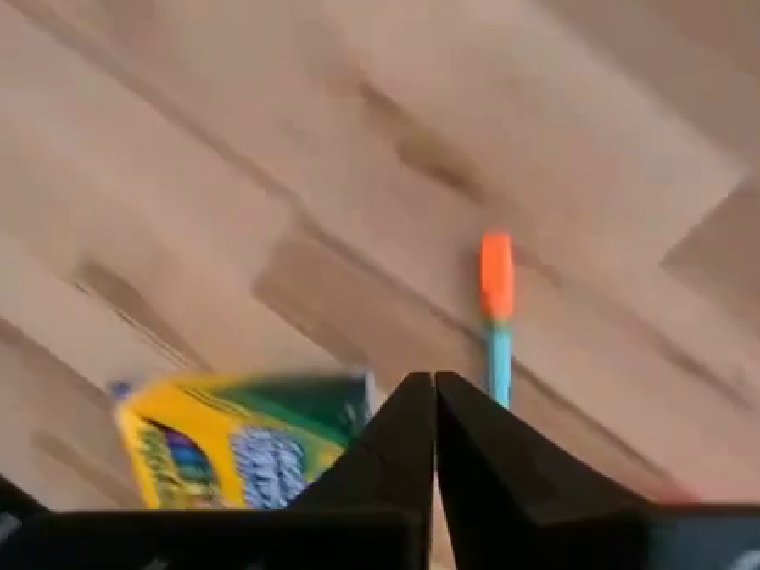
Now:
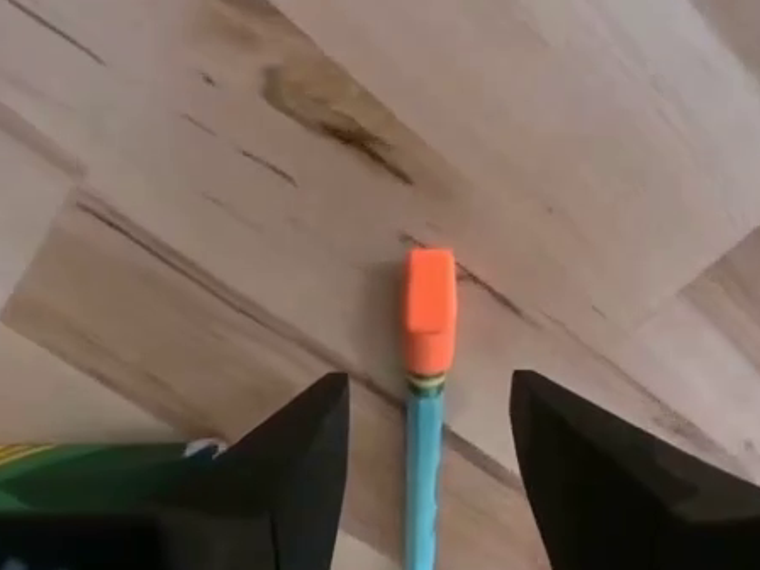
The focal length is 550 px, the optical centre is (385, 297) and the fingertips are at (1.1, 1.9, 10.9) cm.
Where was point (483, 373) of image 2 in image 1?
[539, 320]
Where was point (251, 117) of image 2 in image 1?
[389, 169]
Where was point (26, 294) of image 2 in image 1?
[266, 277]
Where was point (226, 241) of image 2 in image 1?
[376, 240]
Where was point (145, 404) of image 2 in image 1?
[325, 346]
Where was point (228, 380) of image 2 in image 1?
[375, 328]
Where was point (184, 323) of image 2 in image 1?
[351, 291]
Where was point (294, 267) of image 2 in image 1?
[415, 254]
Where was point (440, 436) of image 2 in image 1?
[509, 362]
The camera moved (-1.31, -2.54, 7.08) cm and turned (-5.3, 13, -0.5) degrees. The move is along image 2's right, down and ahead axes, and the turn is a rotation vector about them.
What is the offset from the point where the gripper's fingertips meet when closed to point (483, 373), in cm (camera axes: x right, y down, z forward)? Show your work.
In image 1: (539, 320)
Lens distortion: small
With the camera's turn undone = (539, 320) rotated by (5.3, -13, 0.5) degrees = (410, 270)
Disparity in y = 270 - 373 = -103 px
Pixels from centre = 270 - 297 = -27 px
Depth = (focal length × move down - pixels from centre × move ahead) / disparity = (550 × (-2.54) - (-27) × 7.08) / (-103) = (-1397 - (-191.16)) / (-103) = -1205.84 / (-103) = 11.7 cm
Right of the camera = (x - centre x) × depth / focal length = (483 - 385) × 11.7 / 550 = 2.1 cm
Down from the camera = (y - centre y) × depth / focal length = (373 - 297) × 11.7 / 550 = 1.6 cm
From the fingertips = (right, down, depth) - fingertips = (2.1, 1.6, 11.7) - (1.1, 1.9, 10.9) = (1.0, -0.3, 0.8) cm
Would the fingertips close on that exact spot? maybe
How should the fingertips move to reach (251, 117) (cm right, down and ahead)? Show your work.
In image 1: (389, 169)
Lens distortion: small, but the parallax is too slight for a reliable depth
Depth ≈ 9.4 cm
Right of the camera = (x - centre x) × depth / focal length = (251 - 385) × 9.4 / 550 = -2.3 cm
Down from the camera = (y - centre y) × depth / focal length = (117 - 297) × 9.4 / 550 = -3.1 cm
From the fingertips = (right, down, depth) - fingertips = (-2.3, -3.1, 9.4) - (1.1, 1.9, 10.9) = (-3.4, -5.0, -1.5) cm
Would the fingertips close on that exact spot? no
